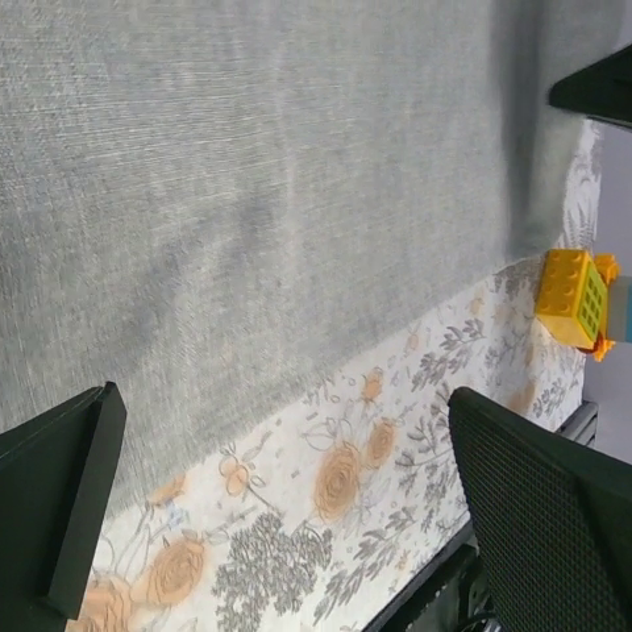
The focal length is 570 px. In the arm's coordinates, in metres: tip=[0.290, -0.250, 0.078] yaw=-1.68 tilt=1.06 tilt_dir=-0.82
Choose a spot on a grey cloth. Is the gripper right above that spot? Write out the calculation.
Grey cloth: at (231, 177)
Spot straight below the gripper: (131, 357)
Error right in the image ≈ 0.044 m
Error up in the image ≈ 0.062 m
Image right, in the arm's axes = (cos(yaw), sin(yaw)) = (cos(-1.68), sin(-1.68)) = (-0.109, -0.994)
Image up, in the arm's axes = (-sin(yaw), cos(yaw)) = (0.994, -0.109)
Move = error right * image right + error up * image up = 0.044 * (-0.109, -0.994) + 0.062 * (0.994, -0.109) = (0.057, -0.050) m
New position = tip + move = (0.290, -0.250) + (0.057, -0.050) = (0.347, -0.300) m
Distance to move = sqrt(0.057^2 + (-0.050)^2) = 0.076 m
Lined up (within 0.02 m)? 0.076 >= 0.02, so no
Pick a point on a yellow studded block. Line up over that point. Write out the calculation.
Yellow studded block: at (572, 302)
Spot straight below the gripper: (131, 357)
Error right in the image ≈ 0.418 m
Error up in the image ≈ -0.014 m, after correcting for the viewing angle (in raw pixels, the point is above the landing spot)
Image right, in the arm's axes = (cos(yaw), sin(yaw)) = (cos(-1.68), sin(-1.68)) = (-0.109, -0.994)
Image up, in the arm's axes = (-sin(yaw), cos(yaw)) = (0.994, -0.109)
Move = error right * image right + error up * image up = 0.418 * (-0.109, -0.994) + (-0.014) * (0.994, -0.109) = (-0.059, -0.414) m
New position = tip + move = (0.290, -0.250) + (-0.059, -0.414) = (0.231, -0.664) m
Distance to move = sqrt((-0.059)^2 + (-0.414)^2) = 0.418 m
Already lined up (within 0.02 m)? 0.418 >= 0.02, so no
